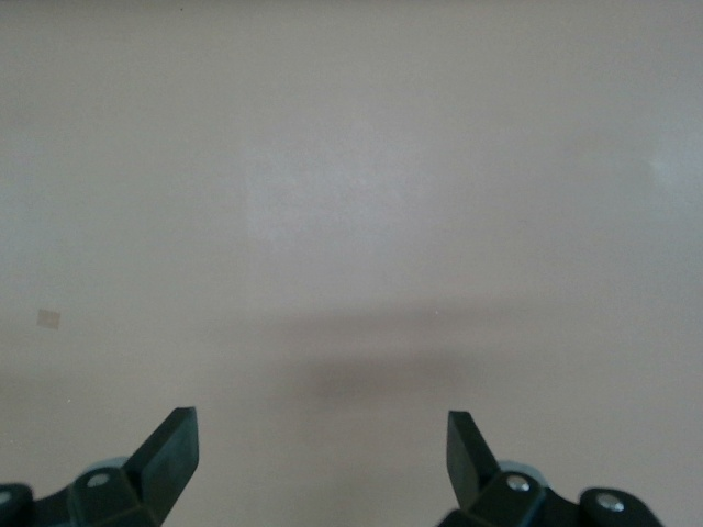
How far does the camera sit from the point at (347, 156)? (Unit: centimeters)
From where the picture was taken, the point at (347, 156) is about 56 cm away.
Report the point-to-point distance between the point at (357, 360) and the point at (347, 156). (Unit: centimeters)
From the point at (357, 360) to the point at (347, 156) it is 27 cm.
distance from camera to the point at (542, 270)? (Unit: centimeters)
Looking through the camera, the point at (542, 270) is about 57 cm away.
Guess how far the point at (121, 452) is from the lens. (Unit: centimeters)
The point at (121, 452) has a depth from the camera of 59 cm.
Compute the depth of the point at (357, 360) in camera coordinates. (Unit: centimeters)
The point at (357, 360) is at a depth of 58 cm.
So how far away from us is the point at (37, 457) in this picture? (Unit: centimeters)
The point at (37, 457) is at a depth of 59 cm.
